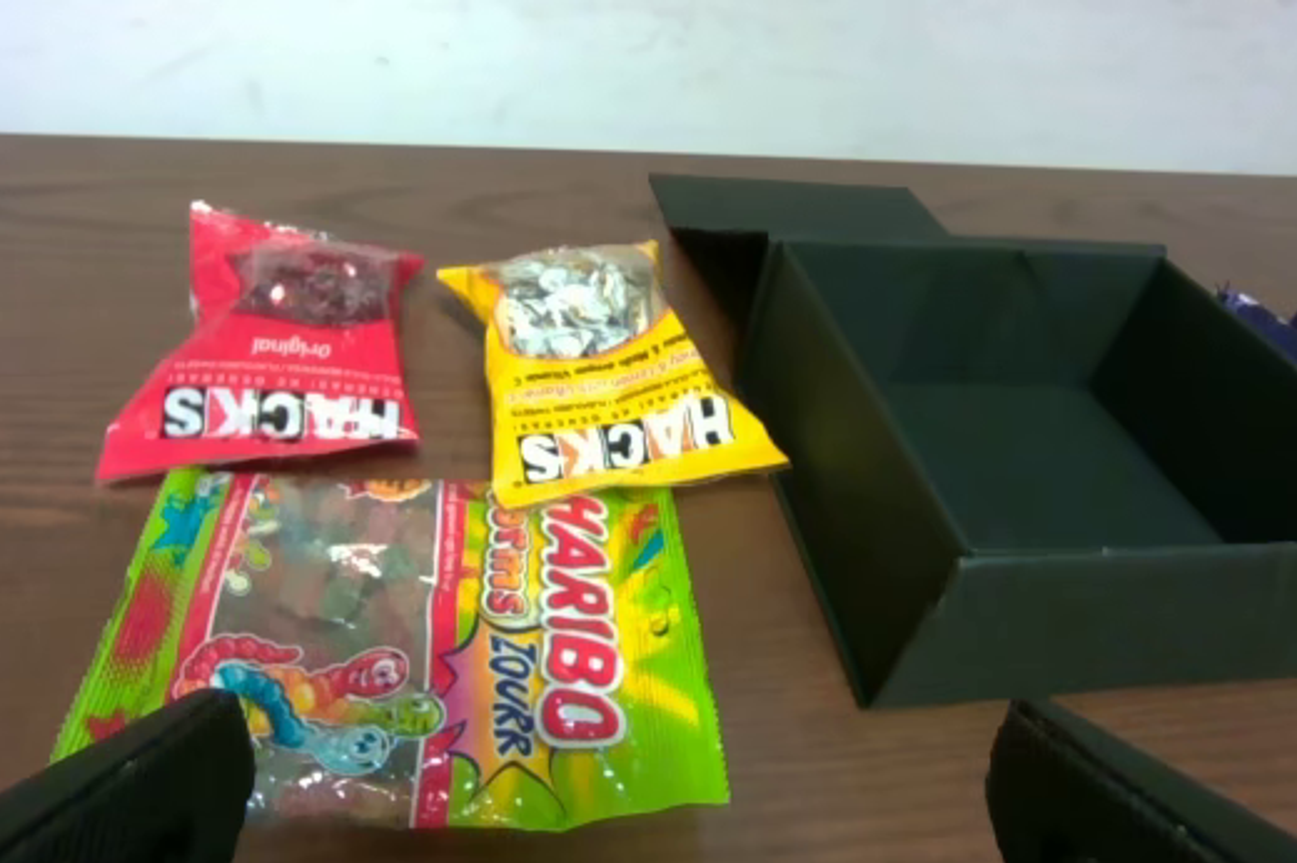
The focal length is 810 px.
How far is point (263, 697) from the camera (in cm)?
22.6
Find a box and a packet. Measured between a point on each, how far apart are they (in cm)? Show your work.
Box: at (1093, 500), depth: about 36.2 cm
Packet: at (450, 639), depth: about 24.8 cm
Offset in the image plane: about 26.8 cm
Depth offset = 36.2 - 24.8 = 11.4 cm
Total distance = sqrt(offset in the image plane^2 + depth offset^2) = sqrt(26.8^2 + 11.4^2) = 29.1 cm
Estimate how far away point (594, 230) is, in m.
0.504
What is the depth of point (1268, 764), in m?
0.273
